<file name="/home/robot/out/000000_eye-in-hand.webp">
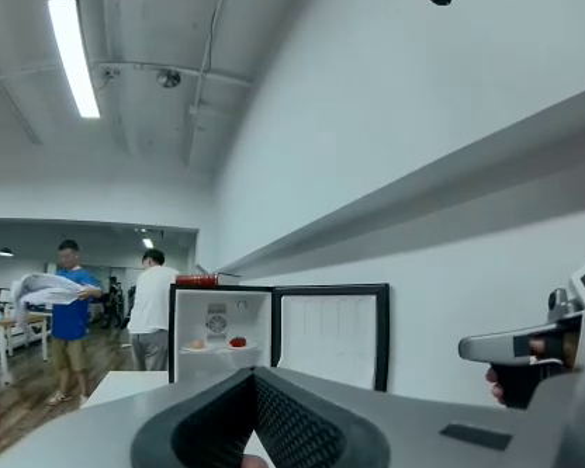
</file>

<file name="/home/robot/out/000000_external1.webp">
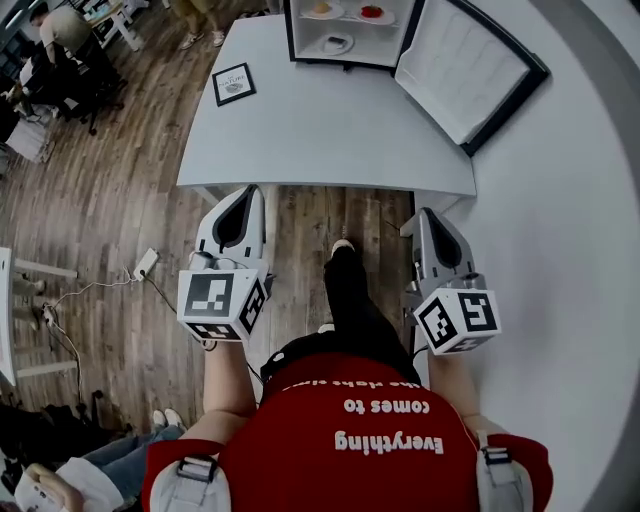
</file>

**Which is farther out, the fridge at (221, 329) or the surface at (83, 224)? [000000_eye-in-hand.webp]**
surface at (83, 224)

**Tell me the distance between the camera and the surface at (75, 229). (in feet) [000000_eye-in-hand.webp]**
10.7

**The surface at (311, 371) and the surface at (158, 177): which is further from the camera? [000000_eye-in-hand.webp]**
surface at (158, 177)

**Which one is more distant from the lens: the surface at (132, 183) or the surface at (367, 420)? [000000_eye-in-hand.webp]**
surface at (132, 183)

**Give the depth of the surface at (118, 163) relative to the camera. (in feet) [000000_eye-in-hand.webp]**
7.8

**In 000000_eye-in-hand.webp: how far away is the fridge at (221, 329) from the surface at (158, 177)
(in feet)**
8.9

